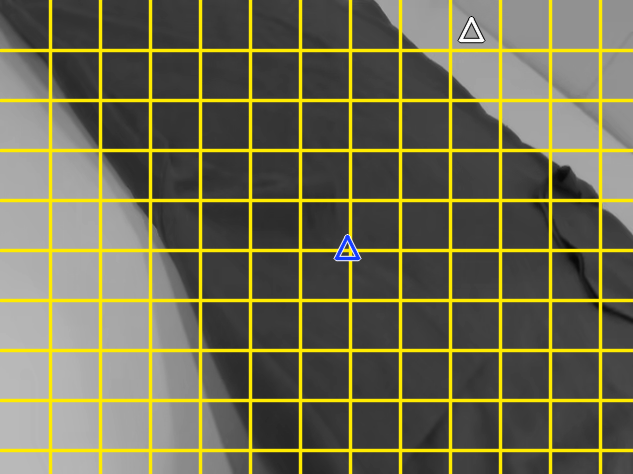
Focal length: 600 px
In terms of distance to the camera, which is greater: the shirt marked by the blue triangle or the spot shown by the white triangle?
The spot shown by the white triangle
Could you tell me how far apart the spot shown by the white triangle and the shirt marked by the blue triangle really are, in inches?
Approximately 34.0in
